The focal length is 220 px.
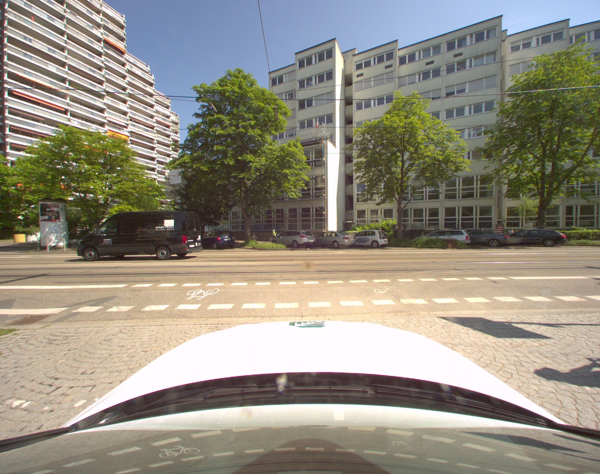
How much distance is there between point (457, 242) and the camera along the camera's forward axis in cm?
1736

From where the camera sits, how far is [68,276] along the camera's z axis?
7904 mm

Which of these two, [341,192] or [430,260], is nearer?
[430,260]

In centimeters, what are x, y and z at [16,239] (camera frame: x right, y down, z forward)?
(-4073, 50, 3179)

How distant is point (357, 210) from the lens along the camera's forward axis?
33.4 meters

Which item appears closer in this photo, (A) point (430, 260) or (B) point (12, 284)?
(B) point (12, 284)

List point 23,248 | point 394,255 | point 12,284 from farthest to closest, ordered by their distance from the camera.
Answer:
point 23,248
point 394,255
point 12,284

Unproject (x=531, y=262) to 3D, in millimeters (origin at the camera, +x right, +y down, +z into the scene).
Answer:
(9902, 1168, 9786)

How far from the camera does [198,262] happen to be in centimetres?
1115

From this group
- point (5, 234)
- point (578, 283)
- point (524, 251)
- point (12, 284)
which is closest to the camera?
point (578, 283)

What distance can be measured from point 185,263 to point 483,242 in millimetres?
22262

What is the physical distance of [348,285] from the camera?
20.8 feet

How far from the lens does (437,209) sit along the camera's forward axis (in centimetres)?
3088

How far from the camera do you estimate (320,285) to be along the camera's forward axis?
6308mm

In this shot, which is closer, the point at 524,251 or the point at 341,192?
the point at 524,251

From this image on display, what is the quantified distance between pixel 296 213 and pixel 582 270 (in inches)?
1015

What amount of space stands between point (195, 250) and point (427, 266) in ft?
35.9

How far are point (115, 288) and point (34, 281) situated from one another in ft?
10.9

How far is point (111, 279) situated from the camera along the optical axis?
24.4 feet

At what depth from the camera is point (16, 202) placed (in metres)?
29.5

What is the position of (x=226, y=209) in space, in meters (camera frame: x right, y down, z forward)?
(-8.31, -2.81, 23.93)

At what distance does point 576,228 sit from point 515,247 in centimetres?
1716

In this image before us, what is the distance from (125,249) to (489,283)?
15251 millimetres
